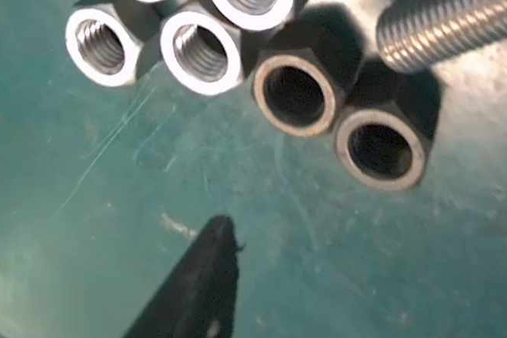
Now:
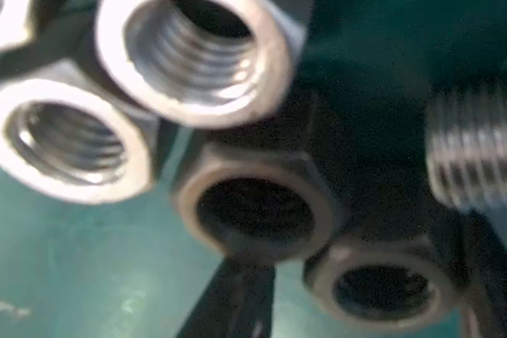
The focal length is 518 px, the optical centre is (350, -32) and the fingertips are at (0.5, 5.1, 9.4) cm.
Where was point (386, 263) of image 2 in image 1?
[371, 122]
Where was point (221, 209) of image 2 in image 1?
[279, 100]
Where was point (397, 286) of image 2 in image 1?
[389, 149]
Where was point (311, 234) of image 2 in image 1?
[325, 109]
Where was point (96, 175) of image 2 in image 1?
[216, 79]
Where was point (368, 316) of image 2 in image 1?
[378, 176]
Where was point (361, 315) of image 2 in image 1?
[373, 175]
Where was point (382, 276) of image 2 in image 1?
[383, 149]
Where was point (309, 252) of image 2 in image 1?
[327, 122]
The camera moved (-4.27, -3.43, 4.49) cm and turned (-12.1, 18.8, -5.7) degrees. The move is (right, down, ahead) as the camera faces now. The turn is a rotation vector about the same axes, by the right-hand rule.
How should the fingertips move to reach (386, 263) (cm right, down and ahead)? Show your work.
Match in image 1: (371, 122)
Lens distortion: small
Corrected for the turn = (371, 122) rotated by (12.1, -18.8, 5.7) degrees = (189, 5)
Parallax in y = 5 − 263 = -258 px
Pixels from centre = 5 − (-32) = 37 px
Depth = (focal length × move down − pixels from centre × move ahead) ÷ parallax = (518 × (-3.43) − 37 × 4.49) ÷ (-258) = (-1776.74 − 166.13) ÷ (-258) = -1942.87 ÷ (-258) = 7.5 cm
Right of the camera ≈ 0.5 cm
Down from the camera ≈ 4.0 cm
From the fingertips = (right, down, depth) − fingertips = (0.5, 4.0, 7.5) − (0.5, 5.1, 9.4) = (0.0, -1.1, -1.9) cm
Would closing now pinch that exact spot? maybe
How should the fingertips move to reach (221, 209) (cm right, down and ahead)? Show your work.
Match in image 1: (279, 100)
Lens distortion: small
Corrected for the turn = (279, 100) rotated by (12.1, -18.8, 5.7) degrees = (87, -22)
Parallax in y = -22 − 209 = -231 px
Pixels from centre = -22 − (-32) = 10 px
Depth = (focal length × move down − pixels from centre × move ahead) ÷ parallax = (518 × (-3.43) − 10 × 4.49) ÷ (-231) = (-1776.74 − 44.9) ÷ (-231) = -1821.64 ÷ (-231) = 7.9 cm
Right of the camera ≈ -2.0 cm
Down from the camera ≈ 3.4 cm
From the fingertips = (right, down, depth) − fingertips = (-2.0, 3.4, 7.9) − (0.5, 5.1, 9.4) = (-2.5, -1.7, -1.5) cm
Would closing now pinch that exact spot? no
